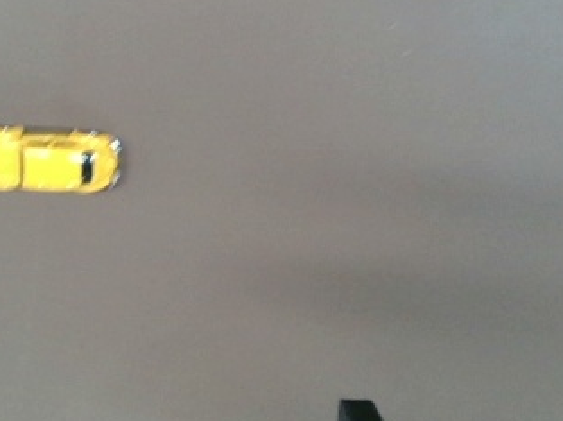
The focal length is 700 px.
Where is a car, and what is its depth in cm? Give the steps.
Location: (49, 162)
Edges: (46, 193), (49, 130)
Size in the image = √((49 - 46)² + (193 - 130)²) = 63 px
True size ≈ 4.8 cm
Depth = focal length × true size / size in the image = 700 × 4.8 / 63 = 53.3 cm
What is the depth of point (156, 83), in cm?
53.2
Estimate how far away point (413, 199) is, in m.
0.55
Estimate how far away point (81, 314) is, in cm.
57.9
